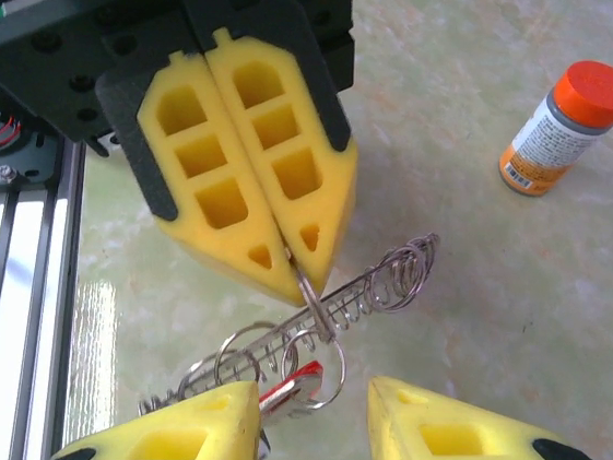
depth of point (321,63) (mm) = 101
point (567,240)–point (313,452) distance (mm) = 278
farther item, point (14,143) vs point (564,20) = point (564,20)
farther-by point (567,240) vs point (223,438) (mm) = 302
point (554,451) camera range (mm) = 60
point (321,63)–point (564,20) distance (mm) = 580
camera range to point (313,452) (mm) = 272
